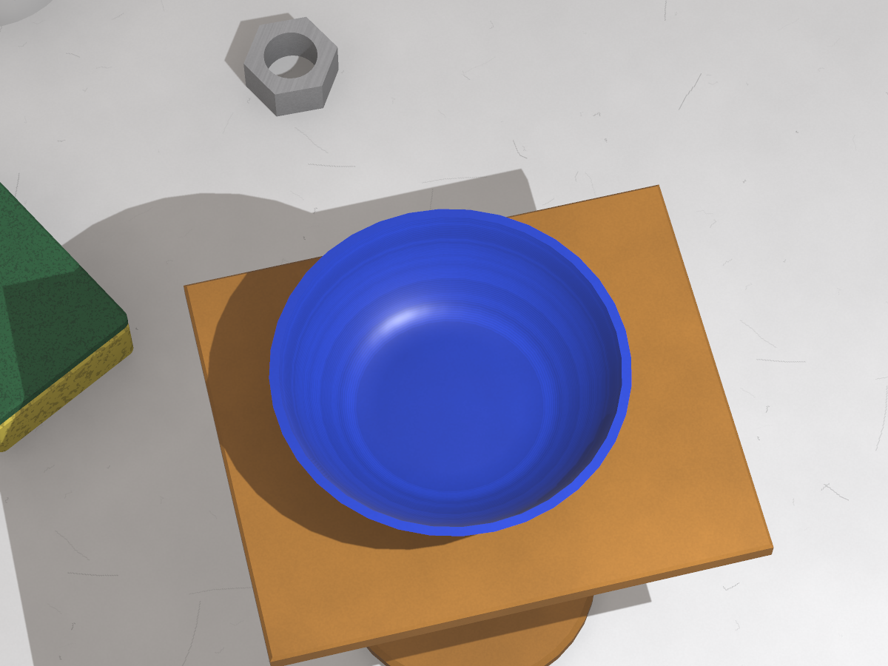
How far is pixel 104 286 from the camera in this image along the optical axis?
1.108 metres

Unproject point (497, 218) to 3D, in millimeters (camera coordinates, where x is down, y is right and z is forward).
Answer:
(-36, 17, 929)

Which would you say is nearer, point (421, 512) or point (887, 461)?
point (421, 512)

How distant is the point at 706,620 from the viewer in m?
1.050

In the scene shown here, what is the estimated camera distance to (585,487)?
0.923m

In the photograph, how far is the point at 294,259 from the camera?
1.114m

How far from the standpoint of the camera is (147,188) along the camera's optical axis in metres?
1.127

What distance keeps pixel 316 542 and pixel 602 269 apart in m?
0.133

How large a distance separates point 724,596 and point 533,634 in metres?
0.072

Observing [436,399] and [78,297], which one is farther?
[78,297]

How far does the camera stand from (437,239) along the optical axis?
935mm

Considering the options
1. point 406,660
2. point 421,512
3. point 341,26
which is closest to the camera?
point 421,512

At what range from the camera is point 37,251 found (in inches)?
42.59

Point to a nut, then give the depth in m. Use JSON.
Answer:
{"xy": [287, 44], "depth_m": 1.146}

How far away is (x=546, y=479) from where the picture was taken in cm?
90.9

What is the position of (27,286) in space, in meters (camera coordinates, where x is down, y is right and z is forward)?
(-0.017, -0.153, 1.075)

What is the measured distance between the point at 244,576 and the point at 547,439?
7.01 inches

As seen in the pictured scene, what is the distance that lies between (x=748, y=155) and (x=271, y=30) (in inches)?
7.54
